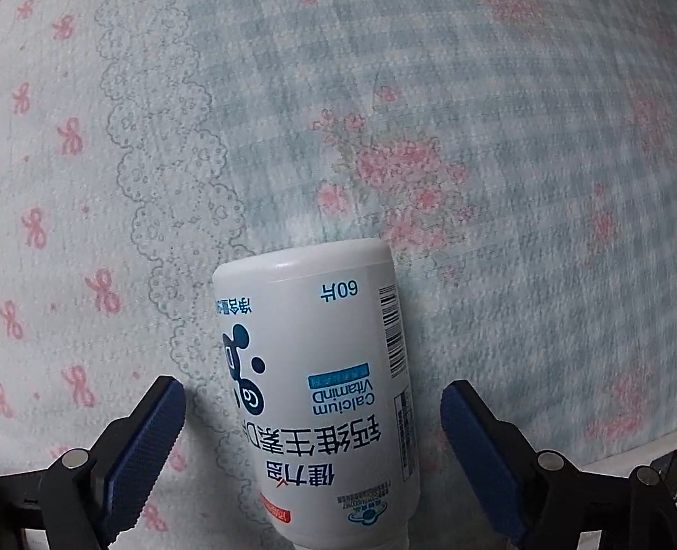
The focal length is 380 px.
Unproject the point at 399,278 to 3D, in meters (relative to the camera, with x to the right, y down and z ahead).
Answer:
(0.020, 0.001, 0.127)

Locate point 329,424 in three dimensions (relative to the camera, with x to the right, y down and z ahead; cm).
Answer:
(-0.2, 3.4, 8.1)

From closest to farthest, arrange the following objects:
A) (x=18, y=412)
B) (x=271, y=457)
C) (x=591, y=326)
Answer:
(x=271, y=457) < (x=18, y=412) < (x=591, y=326)

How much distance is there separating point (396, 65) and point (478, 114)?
0.036 meters

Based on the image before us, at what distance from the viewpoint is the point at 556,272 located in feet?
0.444

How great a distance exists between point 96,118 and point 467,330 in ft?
0.518

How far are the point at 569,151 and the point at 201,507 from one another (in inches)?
8.21

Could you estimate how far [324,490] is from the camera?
0.082 meters

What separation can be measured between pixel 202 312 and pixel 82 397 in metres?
0.060

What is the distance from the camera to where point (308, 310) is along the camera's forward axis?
0.082m

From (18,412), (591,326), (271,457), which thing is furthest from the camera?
(591,326)

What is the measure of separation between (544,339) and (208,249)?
0.131 metres

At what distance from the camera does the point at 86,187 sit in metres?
0.112

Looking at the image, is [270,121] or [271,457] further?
[270,121]

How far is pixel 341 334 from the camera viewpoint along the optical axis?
0.271 feet

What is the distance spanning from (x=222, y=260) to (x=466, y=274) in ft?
0.275

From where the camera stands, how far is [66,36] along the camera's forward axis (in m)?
0.109

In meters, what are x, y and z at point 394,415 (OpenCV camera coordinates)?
(0.014, 0.034, 0.088)

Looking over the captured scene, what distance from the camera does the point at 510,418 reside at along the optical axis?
5.31 inches

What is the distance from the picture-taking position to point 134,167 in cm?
11.4

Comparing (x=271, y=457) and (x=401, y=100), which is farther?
(x=401, y=100)

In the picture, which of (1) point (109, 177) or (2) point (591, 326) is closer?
(1) point (109, 177)

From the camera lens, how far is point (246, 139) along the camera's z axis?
12.0 cm
